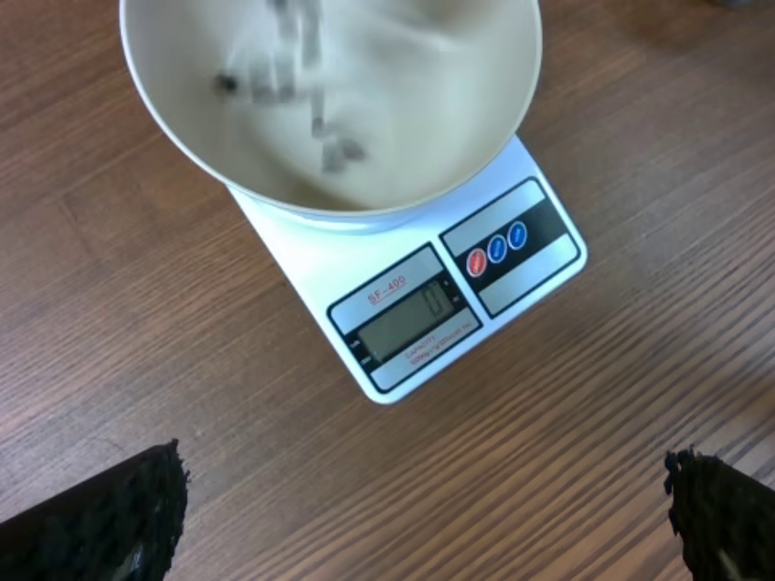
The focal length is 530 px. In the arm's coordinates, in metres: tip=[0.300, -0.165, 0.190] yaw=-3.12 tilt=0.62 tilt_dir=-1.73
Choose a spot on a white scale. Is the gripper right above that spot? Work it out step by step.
White scale: pixel (412, 289)
Going straight down, the gripper lands at: (393, 406)
Offset right in the image ~ 0.009 m
Offset up in the image ~ 0.062 m
Image right, in the arm's axes = (cos(yaw), sin(yaw)) = (cos(-3.12), sin(-3.12)) = (-1.000, -0.022)
Image up, in the arm's axes = (-sin(yaw), cos(yaw)) = (0.022, -1.000)
Move = offset right * image right + offset up * image up = 0.009 * (-1.000, -0.022) + 0.062 * (0.022, -1.000) = (-0.008, -0.062) m
New position = tip + move = (0.300, -0.165) + (-0.008, -0.062) = (0.292, -0.227) m
Length of the move = sqrt((-0.008)**2 + (-0.062)**2) = 0.063 m
Lined up (within 0.02 m)? 0.063 >= 0.02, so no
